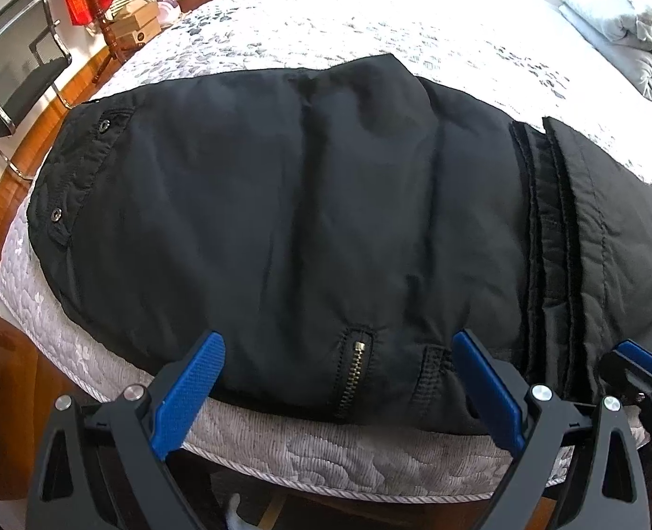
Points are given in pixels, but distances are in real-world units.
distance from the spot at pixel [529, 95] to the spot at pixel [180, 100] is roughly 42.3 centimetres
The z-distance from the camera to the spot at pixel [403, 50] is 29.7 centimetres.
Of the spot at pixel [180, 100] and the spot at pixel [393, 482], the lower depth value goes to the spot at pixel [393, 482].
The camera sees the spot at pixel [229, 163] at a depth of 15.8 centimetres.
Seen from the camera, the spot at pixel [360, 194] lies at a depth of 15.2 centimetres.
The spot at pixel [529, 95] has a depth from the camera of 27.8 centimetres.
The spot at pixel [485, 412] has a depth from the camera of 7.8 centimetres.
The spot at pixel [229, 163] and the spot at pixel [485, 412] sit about 17.6 centimetres from each other.
